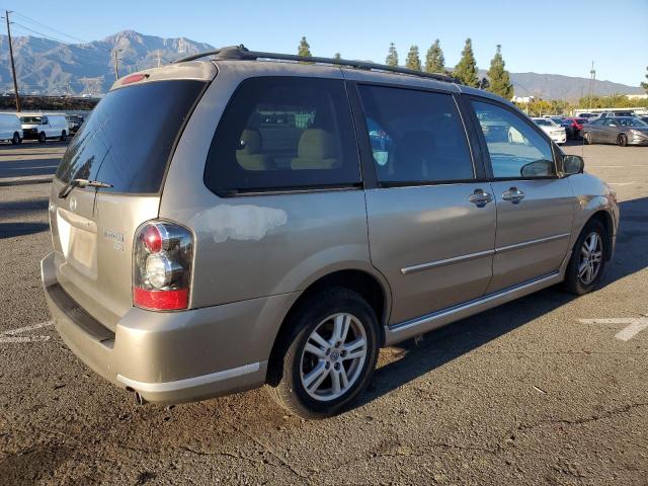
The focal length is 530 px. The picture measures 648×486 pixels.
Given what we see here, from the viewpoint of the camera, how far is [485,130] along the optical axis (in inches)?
152

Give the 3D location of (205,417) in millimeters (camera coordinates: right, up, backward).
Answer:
(-672, -987, -2984)

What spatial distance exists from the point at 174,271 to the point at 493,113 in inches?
113

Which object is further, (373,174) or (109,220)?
(373,174)

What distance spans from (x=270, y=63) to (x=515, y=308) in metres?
3.19

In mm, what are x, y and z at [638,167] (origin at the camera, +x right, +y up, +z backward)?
(10069, 2416, -16922)

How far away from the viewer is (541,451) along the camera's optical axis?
8.87 feet

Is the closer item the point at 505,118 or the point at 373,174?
the point at 373,174

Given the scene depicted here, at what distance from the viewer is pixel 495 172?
3838 millimetres

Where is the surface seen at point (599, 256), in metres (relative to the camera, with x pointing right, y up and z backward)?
(2.67, -0.13, -5.11)

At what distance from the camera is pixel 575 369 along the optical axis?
11.8ft

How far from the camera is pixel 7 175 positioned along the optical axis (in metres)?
15.5

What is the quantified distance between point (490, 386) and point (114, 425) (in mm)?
2245

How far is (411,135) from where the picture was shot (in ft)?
11.2

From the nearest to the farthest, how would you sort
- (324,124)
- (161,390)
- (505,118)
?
(161,390), (324,124), (505,118)

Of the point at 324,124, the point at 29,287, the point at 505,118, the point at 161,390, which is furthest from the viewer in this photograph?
the point at 29,287

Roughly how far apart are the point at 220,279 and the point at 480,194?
202 cm

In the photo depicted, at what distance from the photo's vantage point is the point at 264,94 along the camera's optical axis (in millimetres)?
2693

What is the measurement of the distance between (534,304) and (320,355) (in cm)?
277

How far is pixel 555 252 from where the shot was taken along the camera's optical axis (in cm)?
443

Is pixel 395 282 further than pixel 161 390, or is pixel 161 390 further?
pixel 395 282

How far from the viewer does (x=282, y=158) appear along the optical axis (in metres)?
2.70

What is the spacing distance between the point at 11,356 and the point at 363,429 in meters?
2.51
